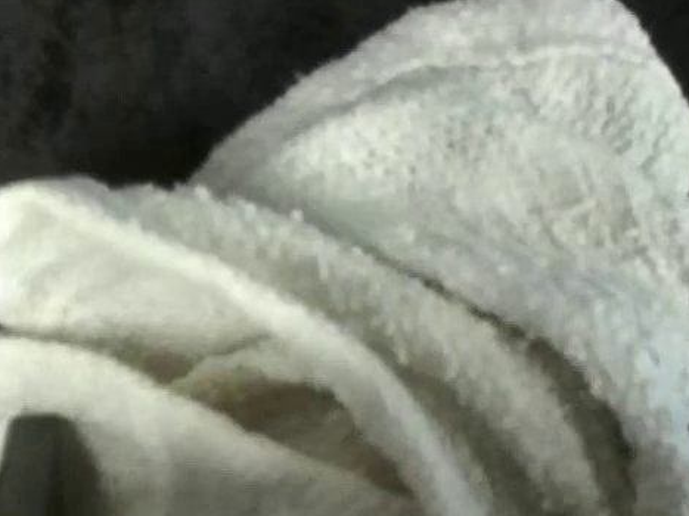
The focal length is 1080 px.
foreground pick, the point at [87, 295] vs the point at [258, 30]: the point at [87, 295]
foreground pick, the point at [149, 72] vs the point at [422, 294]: the point at [422, 294]
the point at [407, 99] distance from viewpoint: 6 inches
